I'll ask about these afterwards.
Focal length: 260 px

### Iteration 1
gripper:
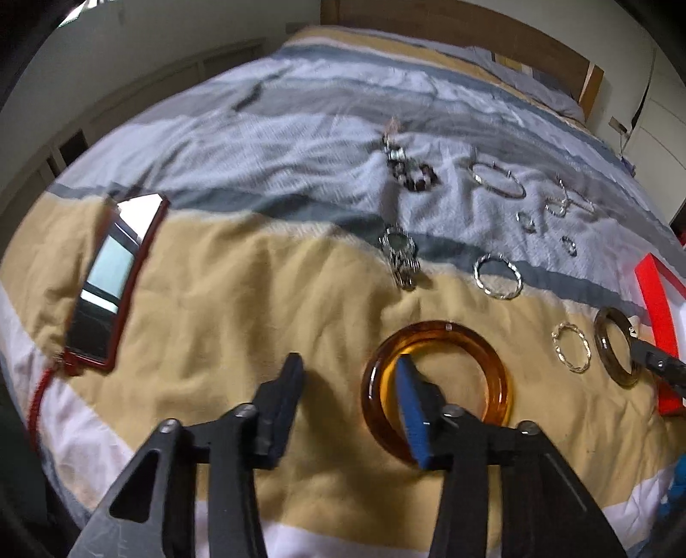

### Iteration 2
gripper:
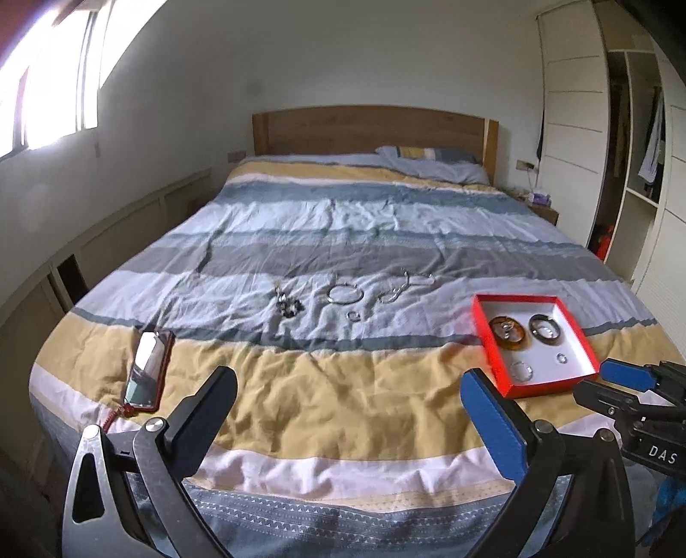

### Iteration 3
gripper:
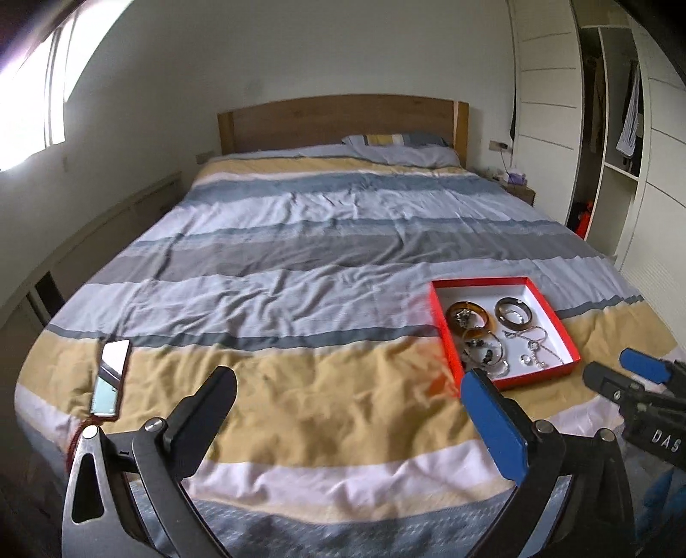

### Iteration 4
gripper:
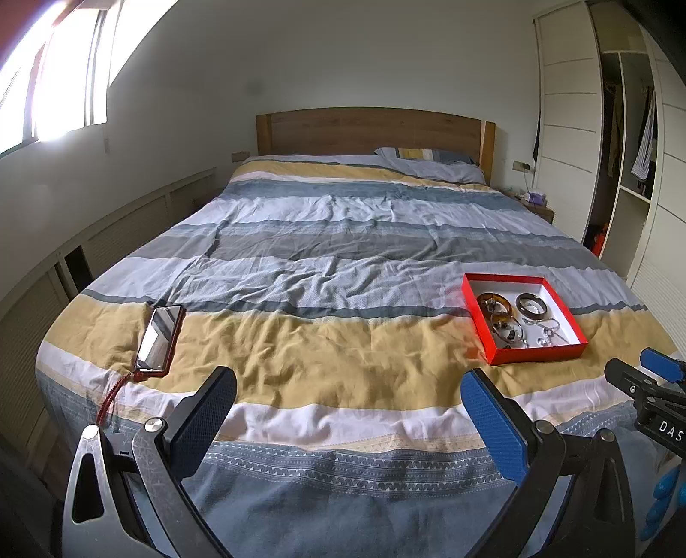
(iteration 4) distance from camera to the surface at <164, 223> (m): 1.406
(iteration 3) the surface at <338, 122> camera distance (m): 1.574
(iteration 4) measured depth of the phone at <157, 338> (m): 0.376
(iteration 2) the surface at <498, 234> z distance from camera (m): 0.775
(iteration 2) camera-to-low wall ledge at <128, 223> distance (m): 1.070
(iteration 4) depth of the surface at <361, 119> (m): 1.643
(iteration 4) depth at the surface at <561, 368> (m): 0.309
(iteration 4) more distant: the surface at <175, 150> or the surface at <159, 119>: surface at <175, 150>
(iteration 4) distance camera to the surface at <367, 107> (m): 1.591
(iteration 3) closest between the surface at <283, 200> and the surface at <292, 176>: surface at <283, 200>
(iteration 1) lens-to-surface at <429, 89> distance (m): 0.434
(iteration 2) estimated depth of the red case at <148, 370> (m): 0.332
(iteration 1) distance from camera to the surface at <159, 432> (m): 0.060
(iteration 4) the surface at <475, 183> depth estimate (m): 1.506
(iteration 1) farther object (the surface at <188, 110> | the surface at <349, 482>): surface at <188, 110>
